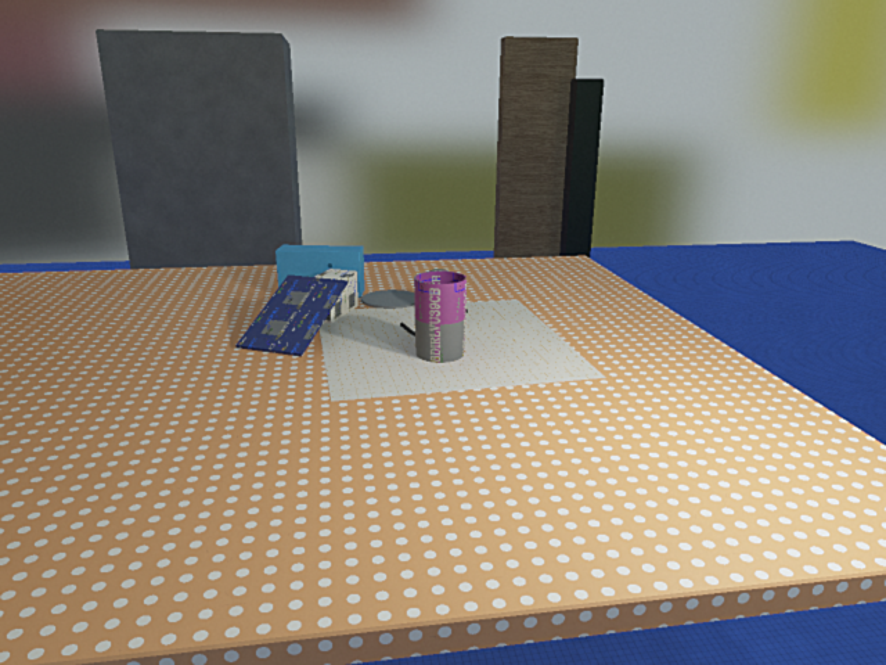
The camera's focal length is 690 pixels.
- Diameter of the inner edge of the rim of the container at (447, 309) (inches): 2.6
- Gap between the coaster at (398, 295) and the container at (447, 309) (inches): 7.3
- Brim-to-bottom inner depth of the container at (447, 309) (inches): 4.1
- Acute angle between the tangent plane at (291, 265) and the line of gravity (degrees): 0
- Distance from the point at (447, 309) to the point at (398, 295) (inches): 12.6
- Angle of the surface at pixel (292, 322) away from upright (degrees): 67
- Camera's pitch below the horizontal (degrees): 19
